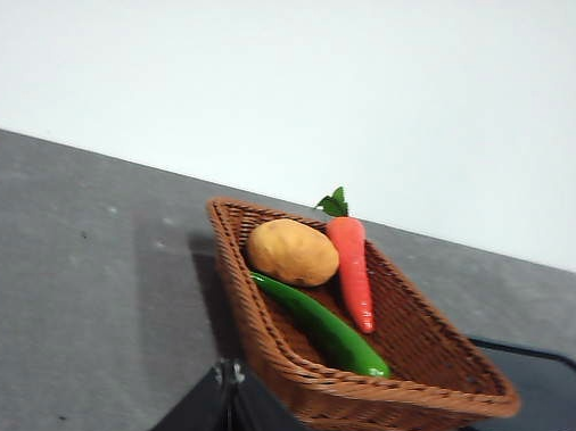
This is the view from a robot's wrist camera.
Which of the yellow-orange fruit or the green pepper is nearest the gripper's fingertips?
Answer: green pepper
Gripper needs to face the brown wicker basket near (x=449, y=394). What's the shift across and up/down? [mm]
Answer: right: 139 / down: 115
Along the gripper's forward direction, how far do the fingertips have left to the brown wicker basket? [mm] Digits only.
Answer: 166
